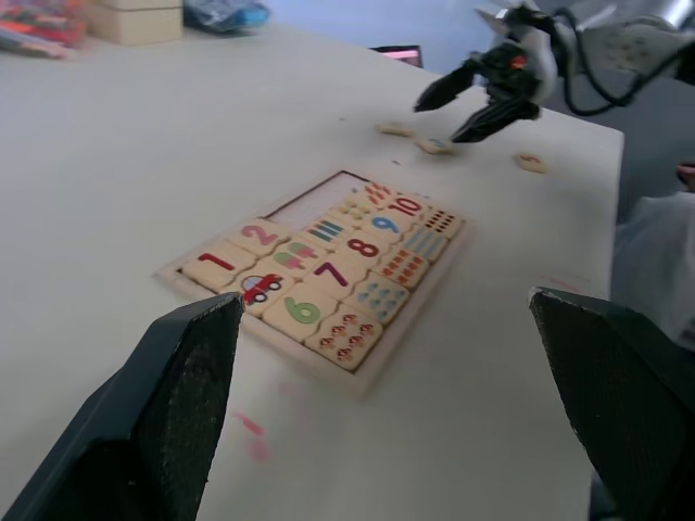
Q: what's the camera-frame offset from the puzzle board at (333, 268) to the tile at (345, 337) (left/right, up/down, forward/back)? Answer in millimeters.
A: right 7 / down 33 / back 42
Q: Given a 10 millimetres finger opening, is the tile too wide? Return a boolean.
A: true
